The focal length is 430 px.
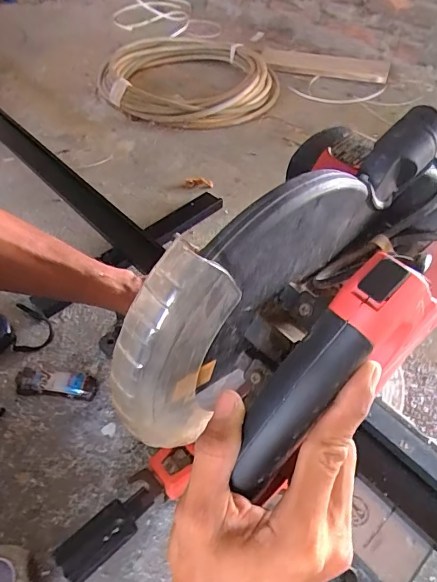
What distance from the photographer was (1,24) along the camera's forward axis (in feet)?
4.727

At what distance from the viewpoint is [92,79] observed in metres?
1.153

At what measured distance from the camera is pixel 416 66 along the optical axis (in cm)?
114.2

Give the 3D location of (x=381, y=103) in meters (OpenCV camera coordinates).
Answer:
(0.405, -0.465, 1.071)

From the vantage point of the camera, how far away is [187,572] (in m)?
0.219

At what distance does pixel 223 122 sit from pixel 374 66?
497 millimetres

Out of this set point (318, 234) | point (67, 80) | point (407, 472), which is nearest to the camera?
point (318, 234)

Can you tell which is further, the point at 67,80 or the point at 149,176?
the point at 67,80

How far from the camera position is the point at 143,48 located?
1.240m

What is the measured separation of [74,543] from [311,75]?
3.868 feet

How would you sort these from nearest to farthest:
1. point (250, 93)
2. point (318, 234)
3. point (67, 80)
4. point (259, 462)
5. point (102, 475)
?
point (259, 462) < point (318, 234) < point (102, 475) < point (250, 93) < point (67, 80)

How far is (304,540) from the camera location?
196mm

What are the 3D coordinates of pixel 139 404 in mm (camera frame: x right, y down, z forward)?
(-53, 77, 292)

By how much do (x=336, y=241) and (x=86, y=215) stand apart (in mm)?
446

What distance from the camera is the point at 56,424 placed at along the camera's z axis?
1.782 feet

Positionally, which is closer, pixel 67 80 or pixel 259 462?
pixel 259 462

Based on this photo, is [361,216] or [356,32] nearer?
[361,216]

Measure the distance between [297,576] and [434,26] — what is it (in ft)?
4.120

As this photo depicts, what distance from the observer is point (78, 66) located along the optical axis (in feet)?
4.021

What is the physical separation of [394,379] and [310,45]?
1214 millimetres

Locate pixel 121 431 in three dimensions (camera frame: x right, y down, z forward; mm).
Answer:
(-121, 176, 538)

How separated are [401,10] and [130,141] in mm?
744

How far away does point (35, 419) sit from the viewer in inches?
21.53
